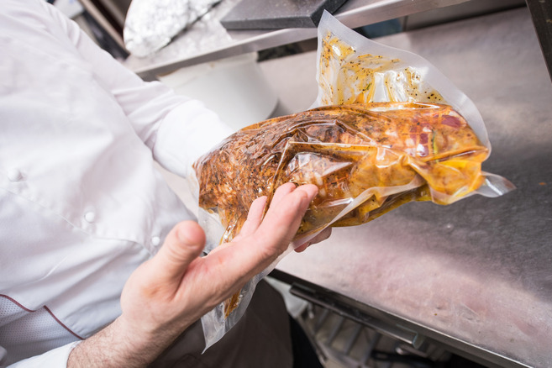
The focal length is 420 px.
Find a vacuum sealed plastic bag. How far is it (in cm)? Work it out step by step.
Location: (348, 149)
Edges: (202, 222), (464, 96)
Apparent size = √((464 − 202)² + (222 − 96)²) = 291 px
True size ≈ 33.0 cm
Distance from the camera = focal length × true size / apparent size = 420 × 33.0 / 291 = 47.6 cm
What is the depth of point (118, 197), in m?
0.62
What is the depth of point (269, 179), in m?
0.50
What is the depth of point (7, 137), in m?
0.55
